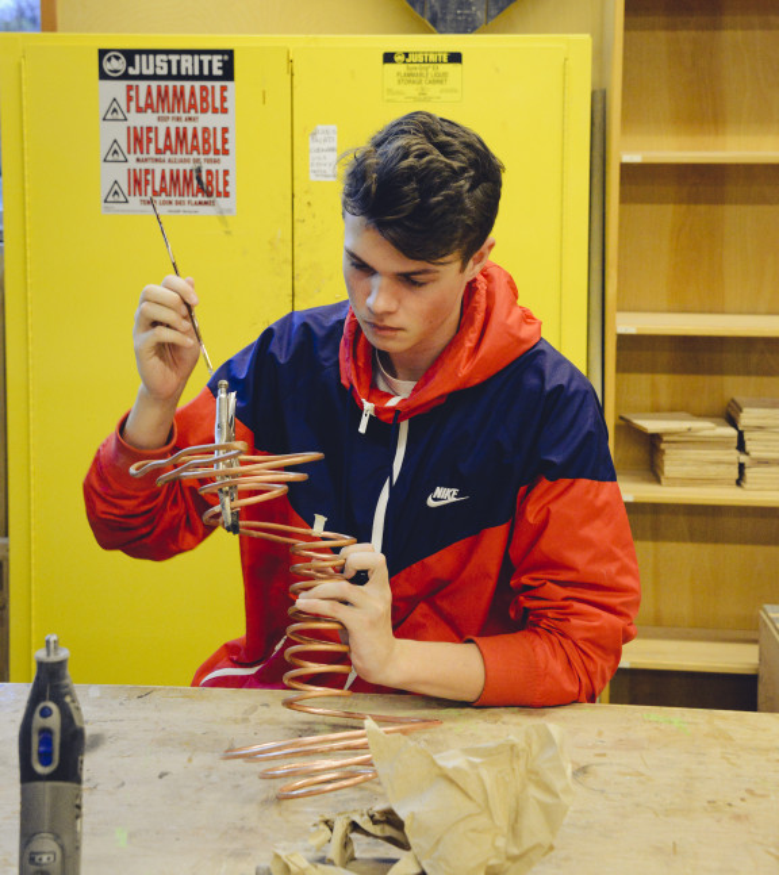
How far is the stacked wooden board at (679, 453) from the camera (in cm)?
291.6
